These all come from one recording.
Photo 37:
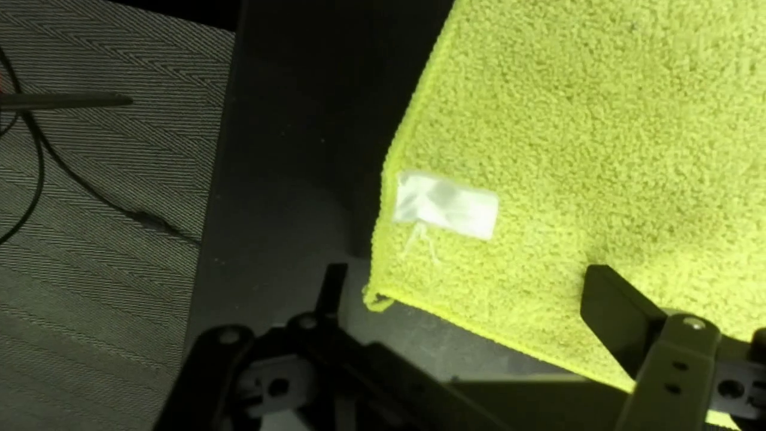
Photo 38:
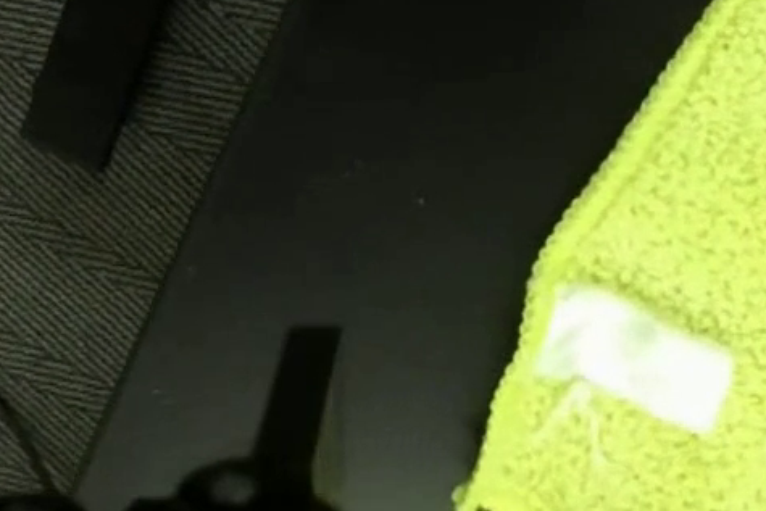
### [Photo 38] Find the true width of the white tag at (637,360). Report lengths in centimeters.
About 1.9 cm

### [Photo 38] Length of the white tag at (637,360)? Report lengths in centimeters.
About 3.8 cm

